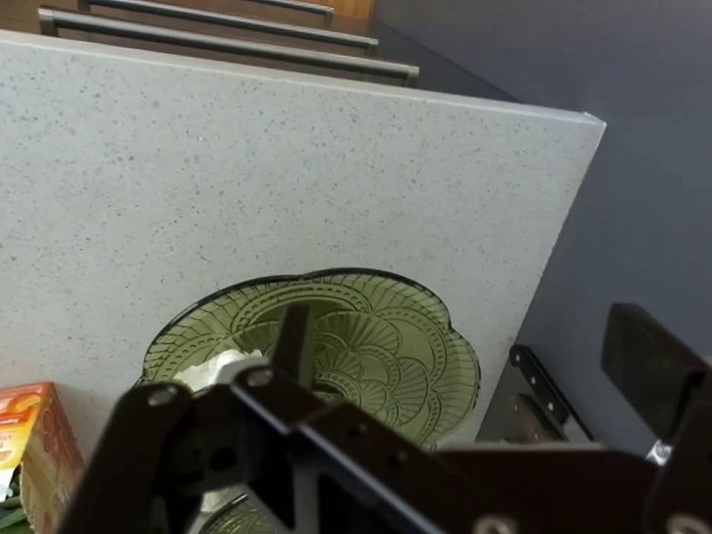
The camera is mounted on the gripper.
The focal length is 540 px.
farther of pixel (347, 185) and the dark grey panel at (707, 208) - Pixel (347, 185).
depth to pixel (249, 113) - 445 mm.
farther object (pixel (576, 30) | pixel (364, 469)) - Pixel (576, 30).
